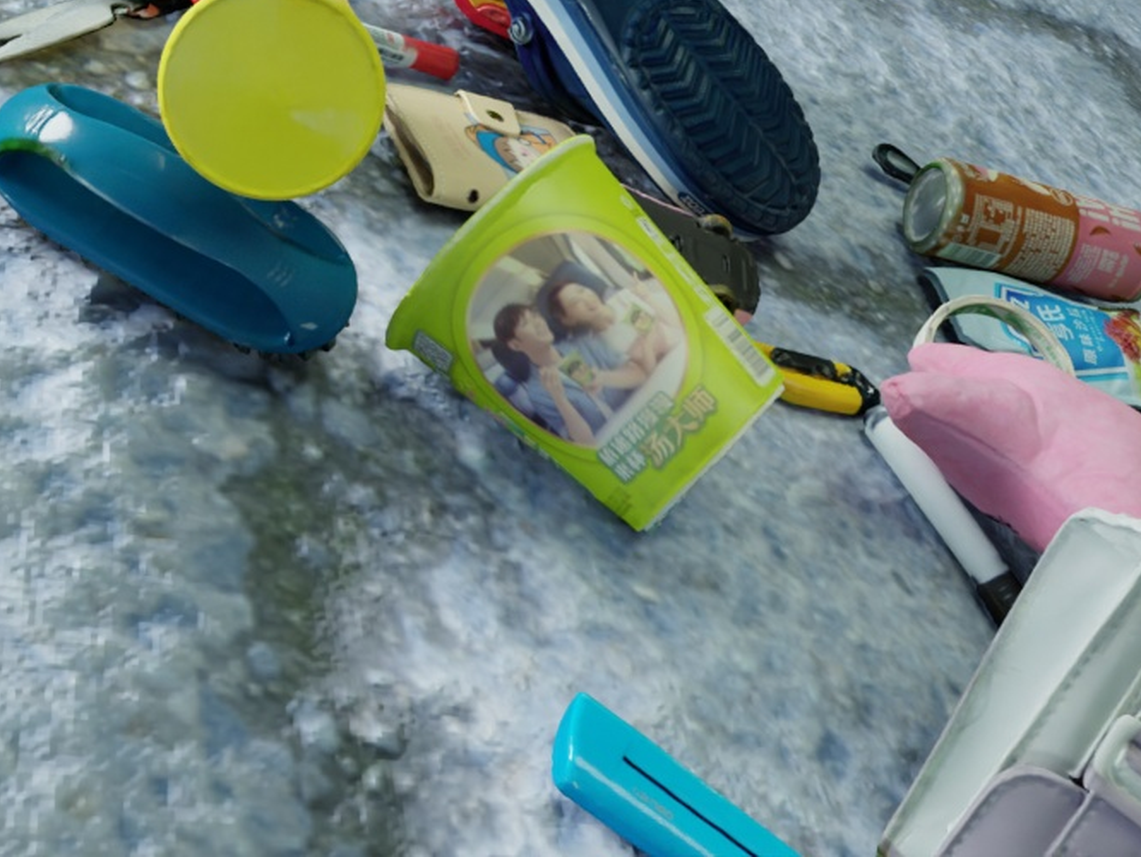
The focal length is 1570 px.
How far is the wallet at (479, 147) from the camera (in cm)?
74.5
